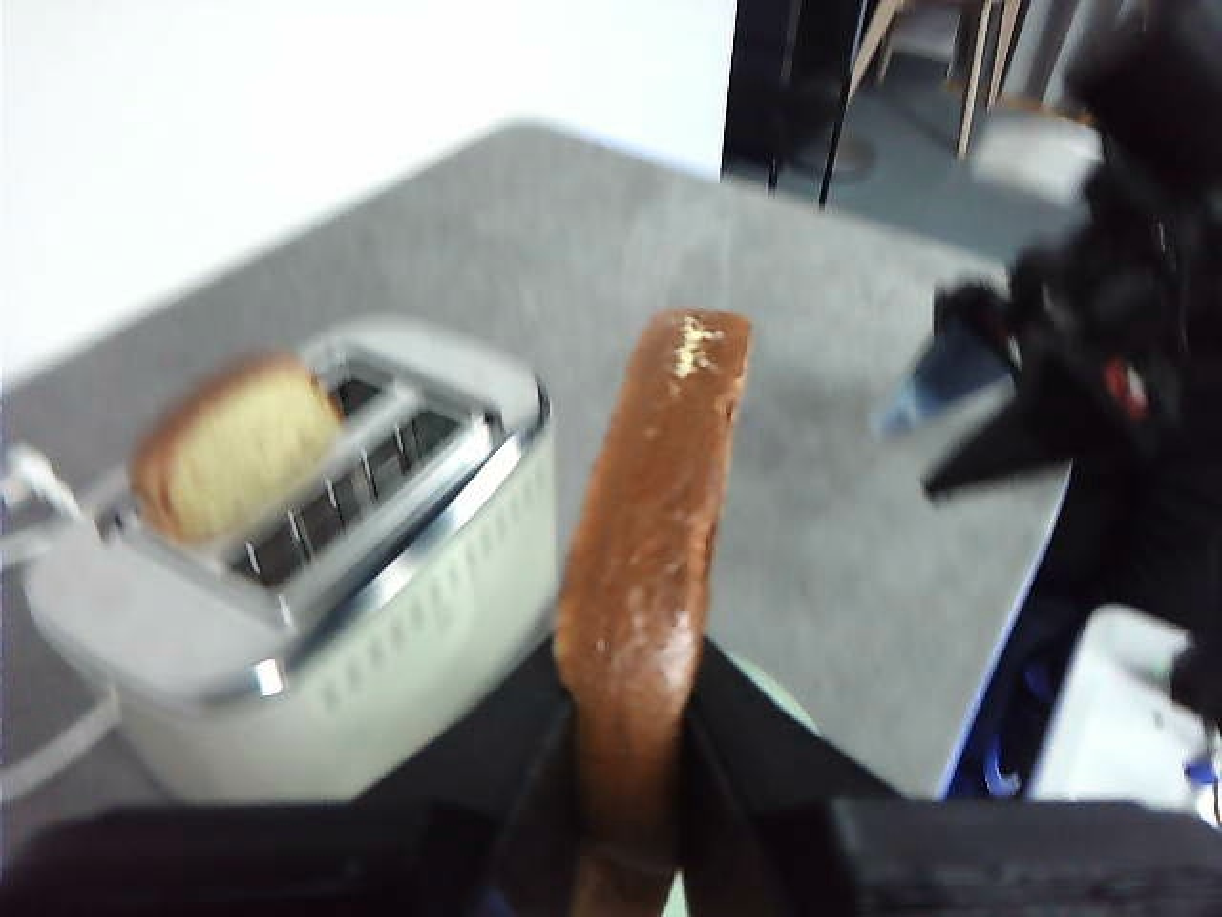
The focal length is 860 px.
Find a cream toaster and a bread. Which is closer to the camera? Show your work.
Cream toaster: pixel (361, 631), depth ≈ 37.4 cm
Bread: pixel (650, 554), depth ≈ 9.6 cm
Depths: 9.6 < 37.4
Answer: bread
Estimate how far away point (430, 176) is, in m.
1.04
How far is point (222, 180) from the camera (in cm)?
84.5
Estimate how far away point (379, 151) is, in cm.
100.1
